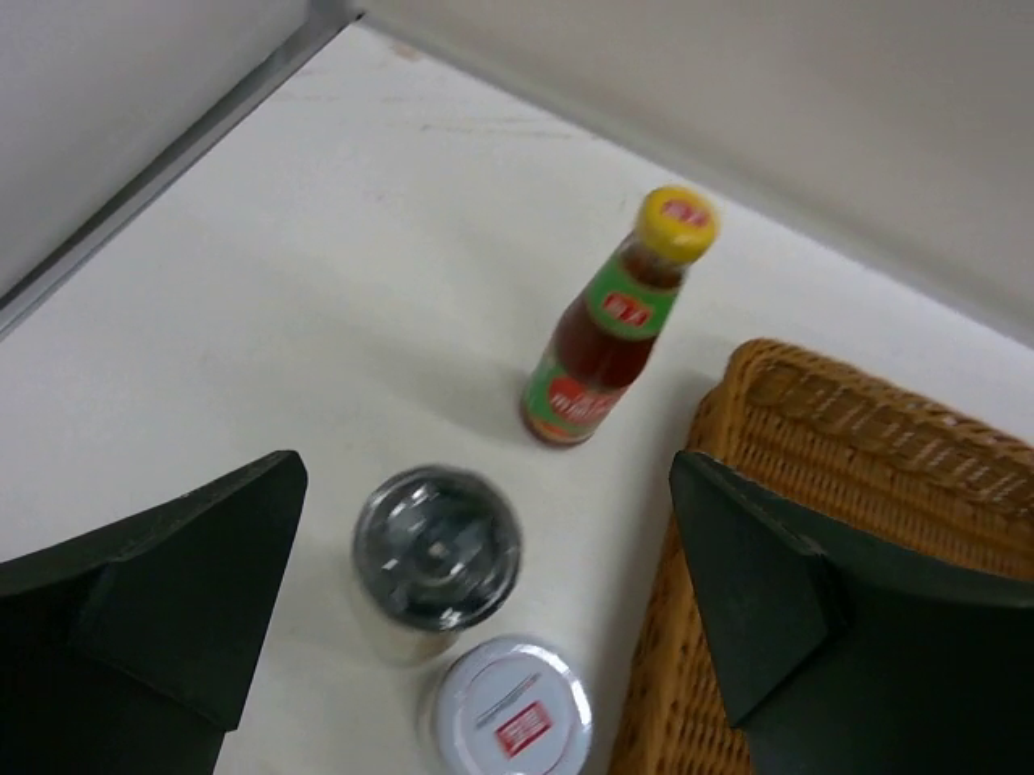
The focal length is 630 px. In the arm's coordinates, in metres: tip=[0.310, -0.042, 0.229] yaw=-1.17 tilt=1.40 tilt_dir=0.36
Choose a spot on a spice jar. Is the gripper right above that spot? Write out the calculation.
Spice jar: pixel (437, 544)
Spot straight below the gripper: (430, 564)
Error right in the image ≈ 0.002 m
Error up in the image ≈ 0.007 m
Image right, in the arm's axes = (cos(yaw), sin(yaw)) = (cos(-1.17), sin(-1.17)) = (0.390, -0.921)
Image up, in the arm's axes = (-sin(yaw), cos(yaw)) = (0.921, 0.390)
Move = error right * image right + error up * image up = 0.002 * (0.390, -0.921) + 0.007 * (0.921, 0.390) = (0.007, 0.001) m
Goal = tip + move = (0.310, -0.042) + (0.007, 0.001) = (0.317, -0.041) m
Length of the move = sqrt(0.007^2 + 0.001^2) = 0.007 m
Lined up (within 0.02 m)? 0.007 < 0.02, so yes
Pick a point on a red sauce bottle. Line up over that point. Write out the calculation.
Red sauce bottle: pixel (608, 330)
Spot straight below the gripper: (430, 564)
Error right in the image ≈ 0.079 m
Error up in the image ≈ 0.117 m
Image right, in the arm's axes = (cos(yaw), sin(yaw)) = (cos(-1.17), sin(-1.17)) = (0.390, -0.921)
Image up, in the arm's axes = (-sin(yaw), cos(yaw)) = (0.921, 0.390)
Move = error right * image right + error up * image up = 0.079 * (0.390, -0.921) + 0.117 * (0.921, 0.390) = (0.139, -0.027) m
Goal = tip + move = (0.310, -0.042) + (0.139, -0.027) = (0.449, -0.069) m
Length of the move = sqrt(0.139^2 + (-0.027)^2) = 0.142 m
Already lined up (within 0.02 m)? 0.142 >= 0.02, so no
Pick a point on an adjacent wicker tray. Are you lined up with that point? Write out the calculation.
Adjacent wicker tray: pixel (863, 451)
Spot straight below the gripper: (430, 564)
Error right in the image ≈ 0.314 m
Error up in the image ≈ 0.126 m
Image right, in the arm's axes = (cos(yaw), sin(yaw)) = (cos(-1.17), sin(-1.17)) = (0.390, -0.921)
Image up, in the arm's axes = (-sin(yaw), cos(yaw)) = (0.921, 0.390)
Move = error right * image right + error up * image up = 0.314 * (0.390, -0.921) + 0.126 * (0.921, 0.390) = (0.239, -0.240) m
Goal = tip + move = (0.310, -0.042) + (0.239, -0.240) = (0.549, -0.282) m
Length of the move = sqrt(0.239^2 + (-0.240)^2) = 0.339 m
Lined up (within 0.02 m)? 0.339 >= 0.02, so no
